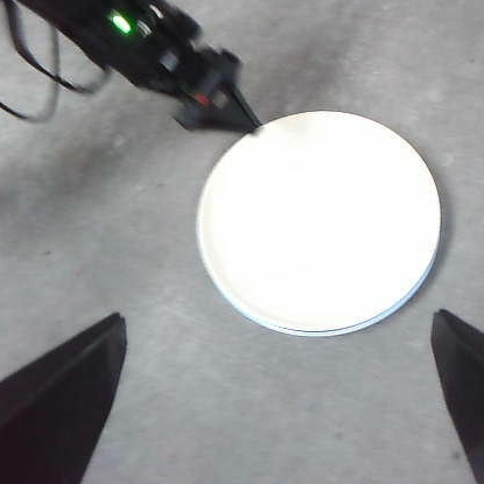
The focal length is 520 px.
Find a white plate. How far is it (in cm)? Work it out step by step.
Pixel: (320, 212)
Opposite edges: (197, 223), (439, 223)
Size in the image = 439 - 197 = 242 px
Physical size ~ 20.8 cm
Depth = focal length * physical size / size in the image = 520 * 20.8 / 242 = 44.7 cm
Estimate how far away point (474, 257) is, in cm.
43.7
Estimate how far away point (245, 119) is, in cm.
45.7
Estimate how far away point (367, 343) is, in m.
0.41
